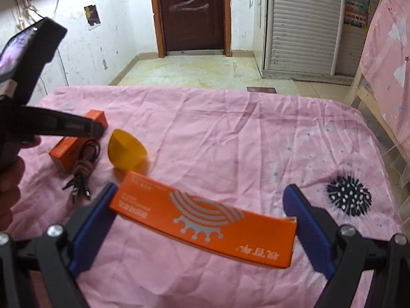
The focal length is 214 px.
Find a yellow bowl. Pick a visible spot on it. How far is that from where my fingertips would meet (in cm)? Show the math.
Where the fingertips would meet: pixel (202, 189), depth: about 12.9 cm
Yellow bowl: pixel (127, 153), depth: about 19.3 cm
Forward = object depth - fingertip depth = 19.3 - 12.9 = 6.4 cm
Right of the fingertips: about -7.1 cm
Down from the fingertips: about -1.5 cm
Total distance = sqrt(forward^2 + right^2 + down^2) = sqrt(6.4^2 + (-7.1)^2 + (-1.5)^2) = 9.7 cm
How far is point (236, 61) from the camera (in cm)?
231.6
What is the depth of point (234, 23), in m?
2.223
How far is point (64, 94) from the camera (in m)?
0.348
